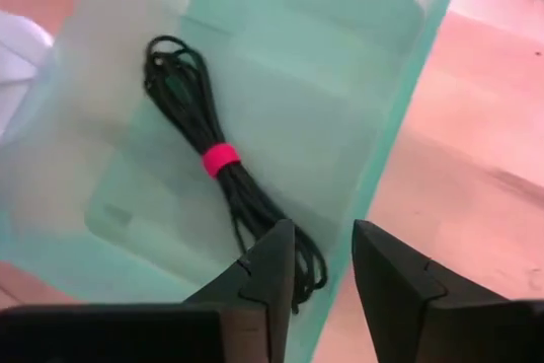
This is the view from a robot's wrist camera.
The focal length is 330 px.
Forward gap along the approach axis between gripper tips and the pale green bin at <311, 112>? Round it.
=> 5 inches
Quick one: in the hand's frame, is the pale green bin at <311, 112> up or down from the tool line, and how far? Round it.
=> 1 inch up
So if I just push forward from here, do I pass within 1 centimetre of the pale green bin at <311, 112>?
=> no
